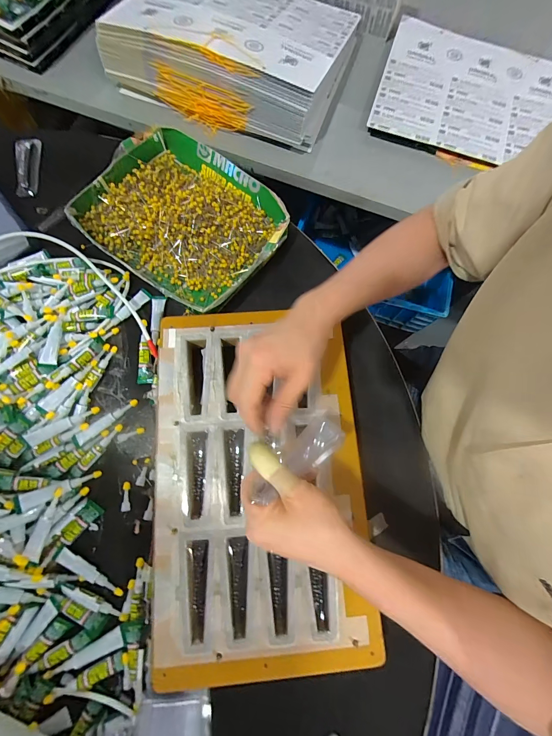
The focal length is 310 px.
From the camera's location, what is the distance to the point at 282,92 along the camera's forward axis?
439 mm

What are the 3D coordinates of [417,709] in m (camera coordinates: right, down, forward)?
(0.164, 0.393, 0.357)

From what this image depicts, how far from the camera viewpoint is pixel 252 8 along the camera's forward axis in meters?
0.49

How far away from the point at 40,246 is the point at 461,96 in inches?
29.07

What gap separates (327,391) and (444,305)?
44.7cm

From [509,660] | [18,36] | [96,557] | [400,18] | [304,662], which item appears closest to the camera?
[509,660]

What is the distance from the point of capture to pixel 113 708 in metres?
0.31

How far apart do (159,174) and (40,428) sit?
377mm

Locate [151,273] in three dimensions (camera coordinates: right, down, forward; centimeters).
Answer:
(-17.4, -13.3, 43.4)

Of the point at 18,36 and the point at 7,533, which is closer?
the point at 7,533

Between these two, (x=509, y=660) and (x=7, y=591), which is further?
(x=7, y=591)

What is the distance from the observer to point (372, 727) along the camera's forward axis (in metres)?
0.35

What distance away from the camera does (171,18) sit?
0.44 m

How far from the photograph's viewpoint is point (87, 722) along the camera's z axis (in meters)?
0.30

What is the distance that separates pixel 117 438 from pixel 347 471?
276 mm

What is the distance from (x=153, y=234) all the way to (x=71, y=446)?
11.60 inches

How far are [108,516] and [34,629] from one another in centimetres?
11.8

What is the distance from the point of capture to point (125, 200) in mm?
437

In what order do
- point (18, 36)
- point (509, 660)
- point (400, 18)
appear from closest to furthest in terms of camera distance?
point (509, 660) → point (18, 36) → point (400, 18)

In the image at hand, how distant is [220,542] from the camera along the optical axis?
32.6cm

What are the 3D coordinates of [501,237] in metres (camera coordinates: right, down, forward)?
(0.177, -0.102, 0.243)

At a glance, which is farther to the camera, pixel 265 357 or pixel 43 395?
pixel 43 395

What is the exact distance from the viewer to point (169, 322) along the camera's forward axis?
383 mm
